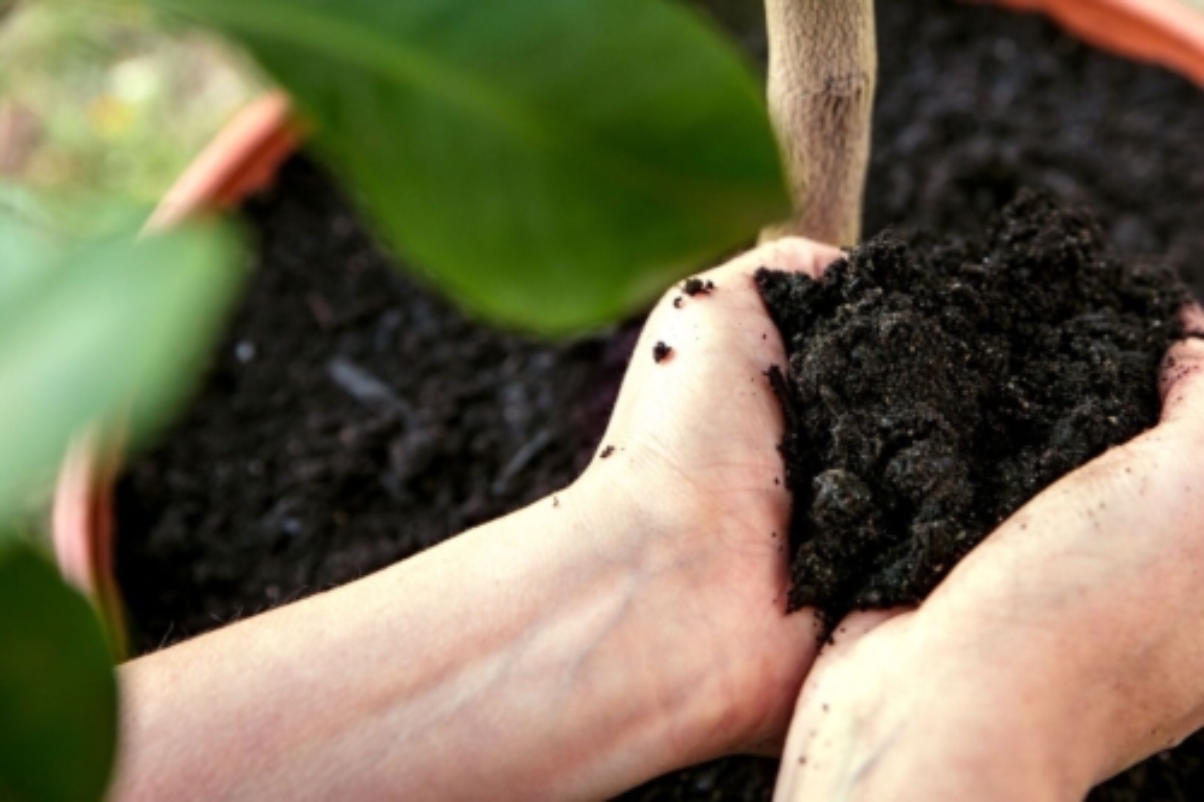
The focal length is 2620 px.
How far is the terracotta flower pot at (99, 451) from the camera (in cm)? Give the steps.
Opposite edges: (285, 93), (102, 627)
Actual size ≈ 12.9 cm
Size in pixels = √((285 − 102)² + (627 − 93)²) = 564 px
Depth = focal length × actual size / size in pixels = 2620 × 12.9 / 564 = 59.9 cm
